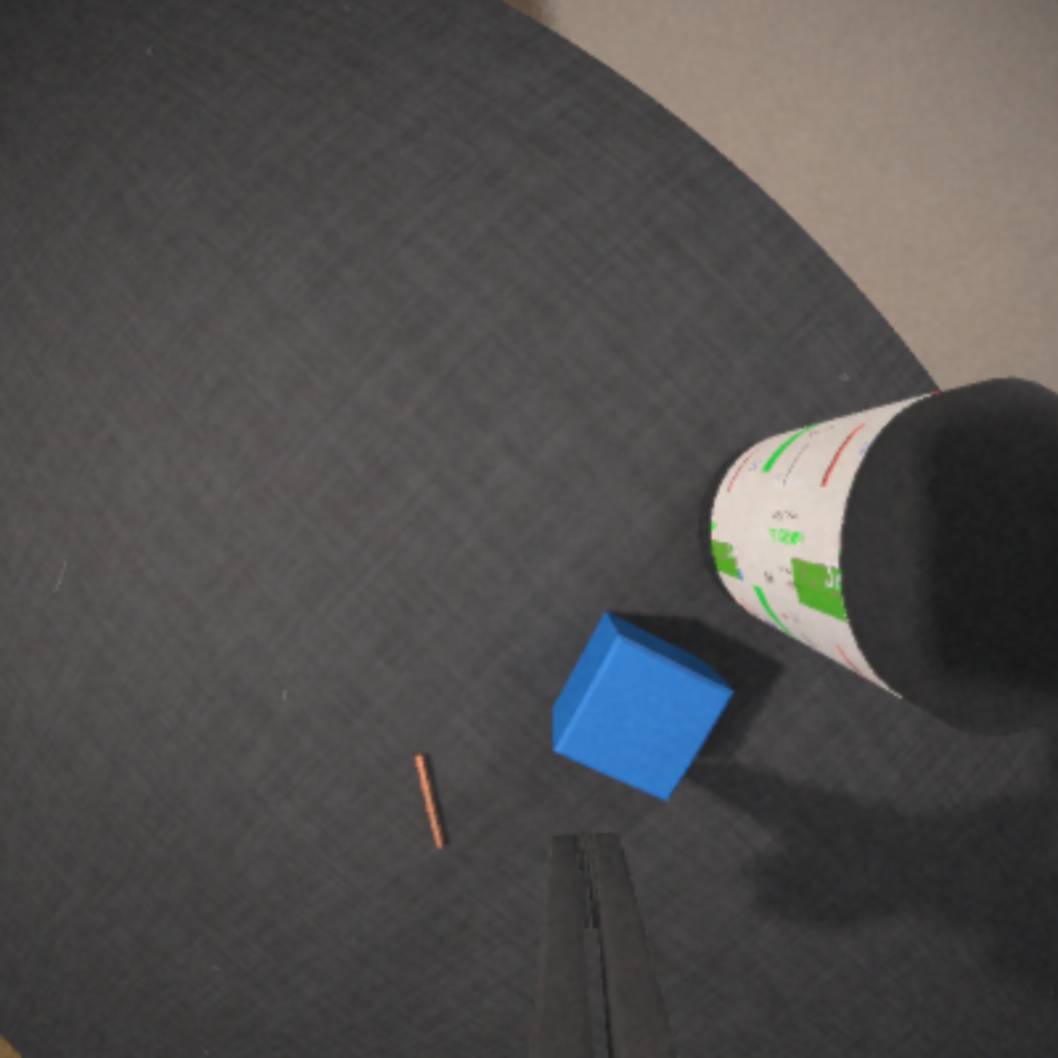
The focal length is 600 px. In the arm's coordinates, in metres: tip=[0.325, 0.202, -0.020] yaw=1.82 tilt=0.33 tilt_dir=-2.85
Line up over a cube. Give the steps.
Cube: at (638, 707)
Spot straight below the gripper: (574, 756)
Gap right in the image ≈ 0.015 m
Gap up in the image ≈ 0.029 m
Image right, in the arm's axes = (cos(yaw), sin(yaw)) = (cos(1.82), sin(1.82)) = (-0.247, 0.969)
Image up, in the arm's axes = (-sin(yaw), cos(yaw)) = (-0.969, -0.247)
Move = gap right × image right + gap up × image up = 0.015 × (-0.247, 0.969) + 0.029 × (-0.969, -0.247) = (-0.032, 0.007) m
New position = tip + move = (0.325, 0.202) + (-0.032, 0.007) = (0.293, 0.209) m
Distance to move = √((-0.032)² + 0.007²) = 0.033 m
Already lined up (within 0.02 m)? 0.033 ≥ 0.02, so no
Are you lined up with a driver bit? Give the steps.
Driver bit: at (429, 800)
Spot straight below the gripper: (574, 756)
Gap right in the image ≈ -0.049 m
Gap up in the image ≈ -0.015 m
Image right, in the arm's axes = (cos(yaw), sin(yaw)) = (cos(1.82), sin(1.82)) = (-0.247, 0.969)
Image up, in the arm's axes = (-sin(yaw), cos(yaw)) = (-0.969, -0.247)
Move = gap right × image right + gap up × image up = -0.049 × (-0.247, 0.969) + (-0.015) × (-0.969, -0.247) = (0.027, -0.044) m
New position = tip + move = (0.325, 0.202) + (0.027, -0.044) = (0.352, 0.158) m
Distance to move = √(0.027² + (-0.044)²) = 0.052 m
Lined up (within 0.02 m)? 0.052 ≥ 0.02, so no
